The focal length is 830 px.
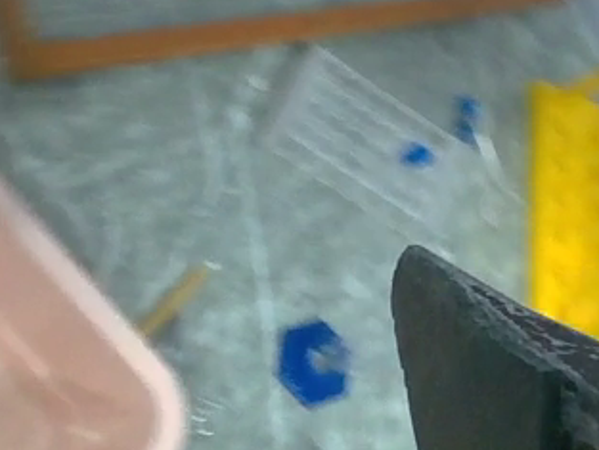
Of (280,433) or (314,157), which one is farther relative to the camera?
(314,157)

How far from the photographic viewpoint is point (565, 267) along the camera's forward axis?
0.66 metres

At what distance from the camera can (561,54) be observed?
0.75 m

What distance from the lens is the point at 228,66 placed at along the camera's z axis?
0.58 meters

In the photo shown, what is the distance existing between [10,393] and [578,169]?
465 millimetres

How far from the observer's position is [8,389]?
44.7 cm

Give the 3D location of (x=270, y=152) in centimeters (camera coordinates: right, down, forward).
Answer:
(-2.2, -5.1, 58.1)

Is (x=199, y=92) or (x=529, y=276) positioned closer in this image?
(x=199, y=92)

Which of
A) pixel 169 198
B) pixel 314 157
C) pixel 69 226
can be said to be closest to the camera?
pixel 69 226

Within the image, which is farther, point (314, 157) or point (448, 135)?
point (448, 135)

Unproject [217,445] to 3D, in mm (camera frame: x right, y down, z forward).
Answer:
(-51, 132, 508)

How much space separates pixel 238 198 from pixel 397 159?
139 millimetres

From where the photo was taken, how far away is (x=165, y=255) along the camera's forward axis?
0.52 meters

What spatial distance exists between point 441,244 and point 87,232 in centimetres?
26.8

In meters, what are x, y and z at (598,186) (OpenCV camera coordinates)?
(0.224, -0.031, 0.663)

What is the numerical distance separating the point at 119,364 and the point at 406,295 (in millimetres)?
232

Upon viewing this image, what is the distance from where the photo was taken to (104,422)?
395 millimetres

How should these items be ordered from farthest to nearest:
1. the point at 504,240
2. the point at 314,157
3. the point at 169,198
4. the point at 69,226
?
the point at 504,240
the point at 314,157
the point at 169,198
the point at 69,226

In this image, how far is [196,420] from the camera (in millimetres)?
505

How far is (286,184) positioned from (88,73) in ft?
0.51

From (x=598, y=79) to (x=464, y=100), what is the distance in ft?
0.34

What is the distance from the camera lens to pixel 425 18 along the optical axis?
66.0 centimetres

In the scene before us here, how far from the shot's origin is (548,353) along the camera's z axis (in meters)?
0.10
